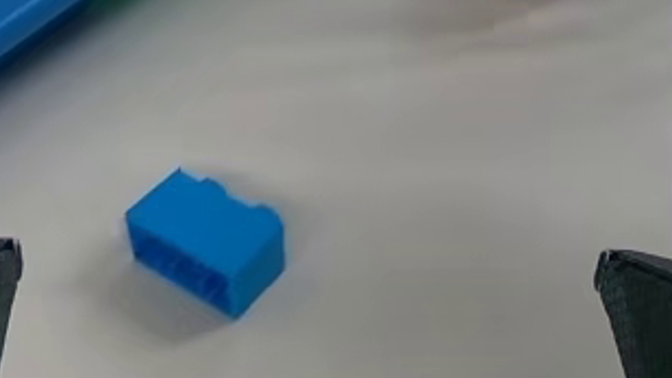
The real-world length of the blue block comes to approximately 3.6 cm.
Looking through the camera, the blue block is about 19.0 cm away.
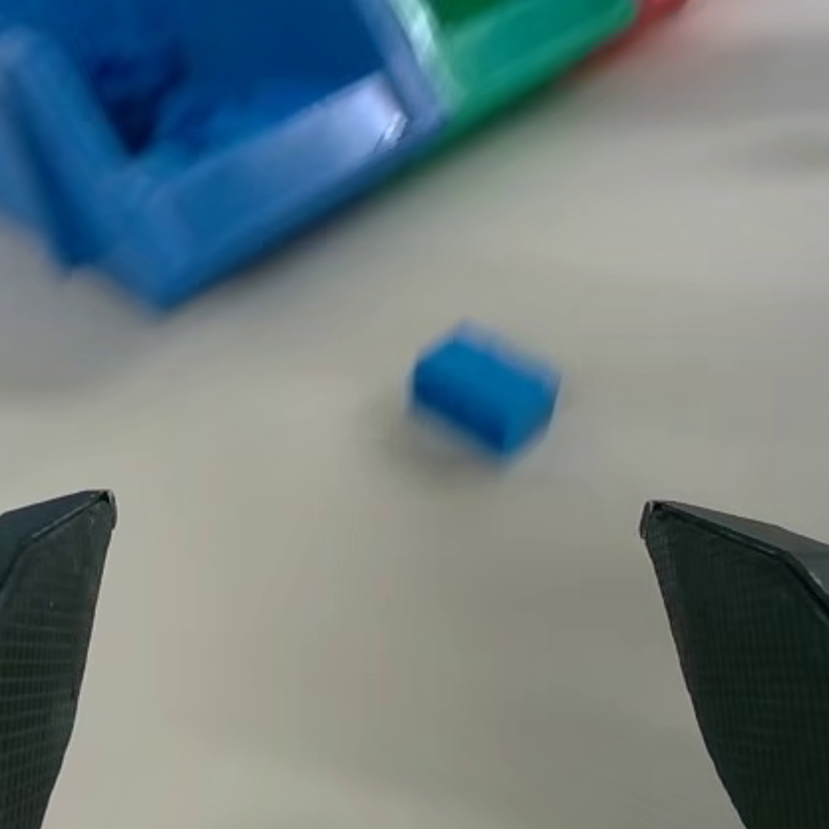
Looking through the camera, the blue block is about 18.9 cm away.
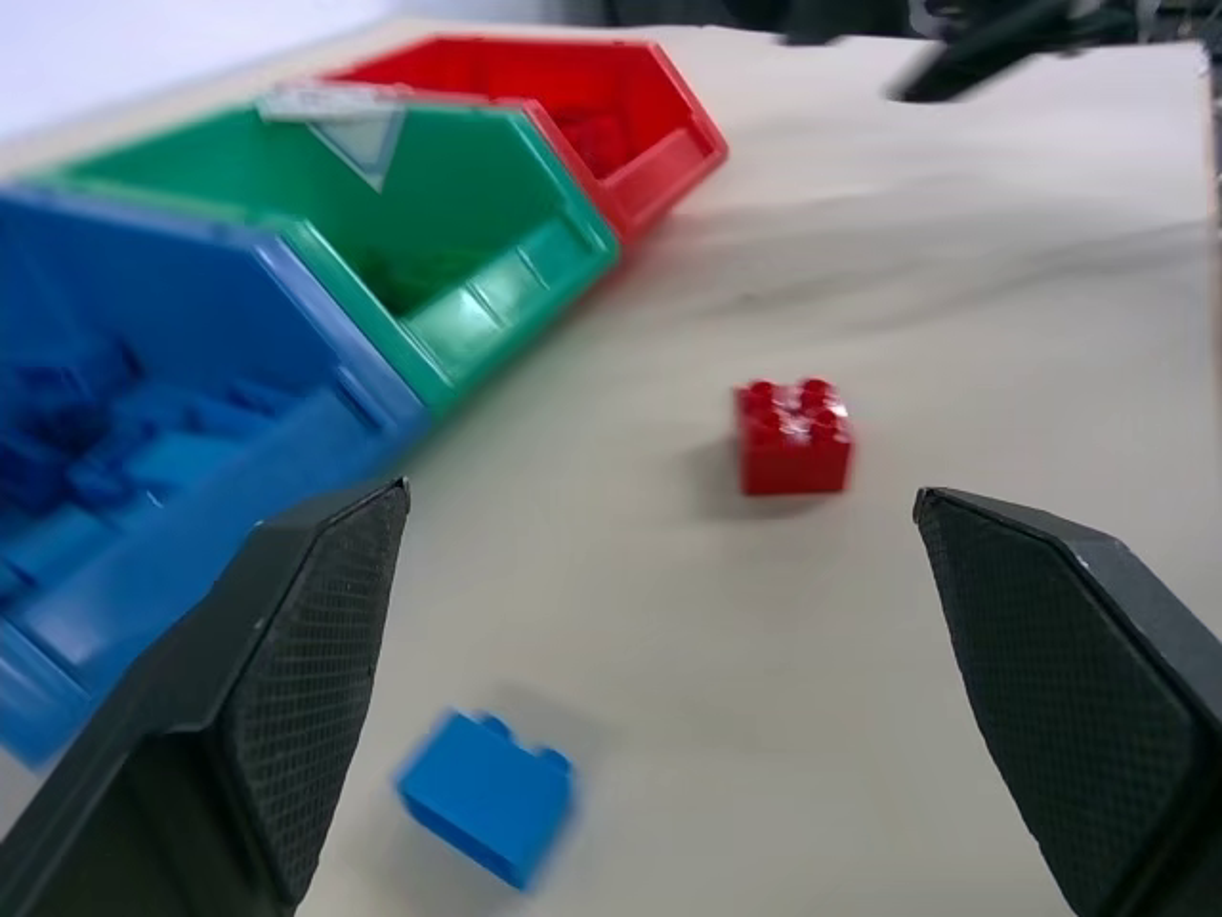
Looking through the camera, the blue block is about 15.0 cm away.
